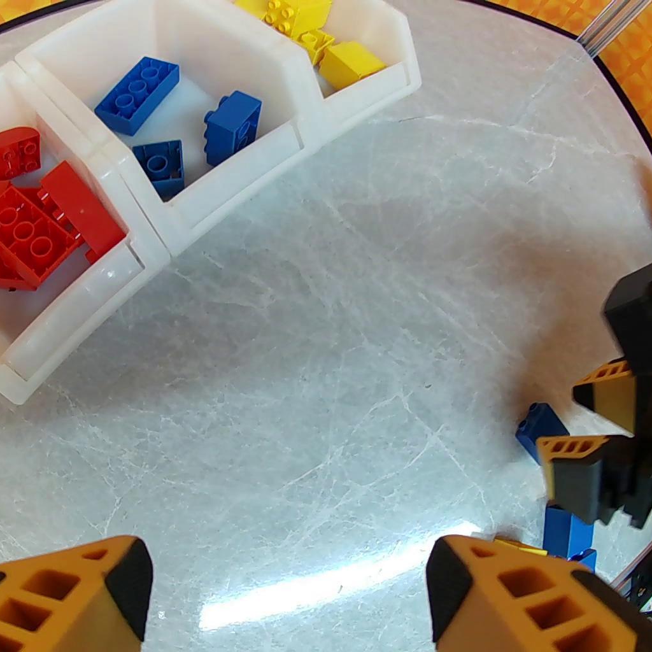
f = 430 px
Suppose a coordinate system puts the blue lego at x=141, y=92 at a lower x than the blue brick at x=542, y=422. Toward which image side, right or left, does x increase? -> Right.
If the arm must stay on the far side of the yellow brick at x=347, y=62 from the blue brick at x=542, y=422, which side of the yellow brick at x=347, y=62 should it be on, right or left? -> Left.
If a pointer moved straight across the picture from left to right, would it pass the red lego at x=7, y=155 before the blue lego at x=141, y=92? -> Yes.
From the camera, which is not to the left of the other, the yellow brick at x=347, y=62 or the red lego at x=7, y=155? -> The yellow brick.
